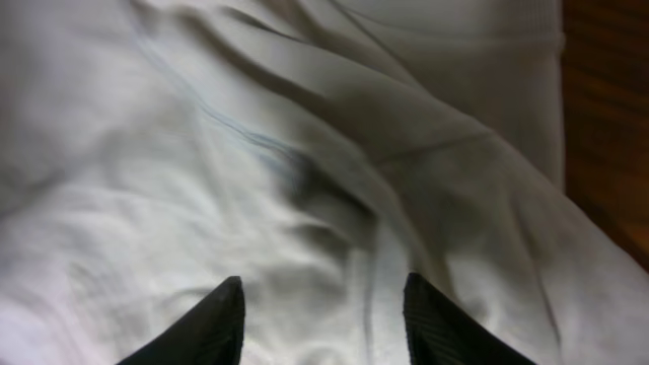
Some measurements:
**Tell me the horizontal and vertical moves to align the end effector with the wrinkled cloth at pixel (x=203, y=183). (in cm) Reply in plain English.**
Adjust 4.6 cm to the left and 1.8 cm up.

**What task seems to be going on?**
Handling or folding fabric

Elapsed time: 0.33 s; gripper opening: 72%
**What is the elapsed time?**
The elapsed time is 0.33 s.

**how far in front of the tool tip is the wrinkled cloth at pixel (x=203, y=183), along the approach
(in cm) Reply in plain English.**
About 4.3 cm along the axis.

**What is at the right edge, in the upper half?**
It is a dark brown surface that looks like wood.

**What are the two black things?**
Gripper fingertips

